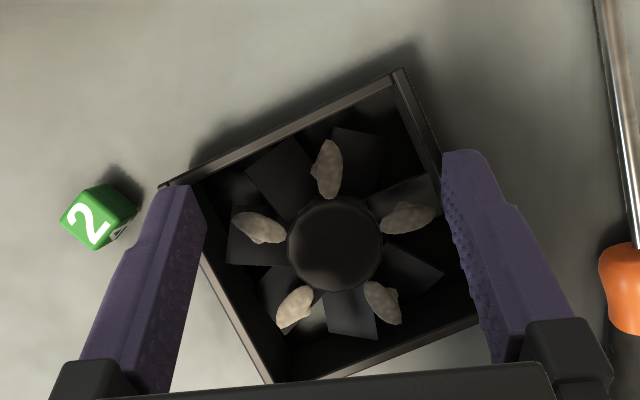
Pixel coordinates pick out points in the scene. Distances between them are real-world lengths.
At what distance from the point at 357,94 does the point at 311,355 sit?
0.092m

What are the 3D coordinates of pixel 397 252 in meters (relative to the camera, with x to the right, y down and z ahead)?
(0.024, 0.017, 0.145)

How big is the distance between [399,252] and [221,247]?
5.9 cm

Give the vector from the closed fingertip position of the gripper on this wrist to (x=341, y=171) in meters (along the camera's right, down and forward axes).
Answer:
(0.007, -0.006, 0.006)

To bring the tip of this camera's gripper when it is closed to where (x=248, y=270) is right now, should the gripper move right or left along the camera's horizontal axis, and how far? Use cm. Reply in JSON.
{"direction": "left", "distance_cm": 2.5}

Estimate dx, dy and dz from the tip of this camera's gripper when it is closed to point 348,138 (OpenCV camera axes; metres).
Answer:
(0.009, -0.016, 0.011)

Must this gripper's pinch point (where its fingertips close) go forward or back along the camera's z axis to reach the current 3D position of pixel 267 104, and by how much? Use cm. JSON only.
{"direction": "forward", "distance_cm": 2.5}

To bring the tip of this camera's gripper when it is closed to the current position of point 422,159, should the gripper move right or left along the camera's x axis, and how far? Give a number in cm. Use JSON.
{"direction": "right", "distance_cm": 3.3}

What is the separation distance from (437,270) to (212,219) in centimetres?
7.6

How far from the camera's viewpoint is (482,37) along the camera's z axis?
147mm

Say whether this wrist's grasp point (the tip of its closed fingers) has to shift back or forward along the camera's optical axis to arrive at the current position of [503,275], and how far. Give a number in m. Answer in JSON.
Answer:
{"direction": "back", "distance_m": 0.040}

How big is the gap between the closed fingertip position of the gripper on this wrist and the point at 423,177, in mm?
34

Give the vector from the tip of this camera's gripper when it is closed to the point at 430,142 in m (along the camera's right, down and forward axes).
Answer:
(0.032, -0.014, 0.000)

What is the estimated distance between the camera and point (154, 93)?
15.6 cm

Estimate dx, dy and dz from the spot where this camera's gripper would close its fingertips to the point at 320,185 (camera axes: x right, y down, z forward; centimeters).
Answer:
(0.1, -0.2, 0.6)

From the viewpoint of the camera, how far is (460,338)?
16.8 centimetres

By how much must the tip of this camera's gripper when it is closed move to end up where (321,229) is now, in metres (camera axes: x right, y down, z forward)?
(0.001, 0.012, 0.009)

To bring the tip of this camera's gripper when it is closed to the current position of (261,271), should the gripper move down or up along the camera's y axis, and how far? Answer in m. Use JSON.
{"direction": "down", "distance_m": 0.029}

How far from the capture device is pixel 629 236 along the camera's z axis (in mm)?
157

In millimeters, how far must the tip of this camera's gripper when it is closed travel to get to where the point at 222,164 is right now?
29
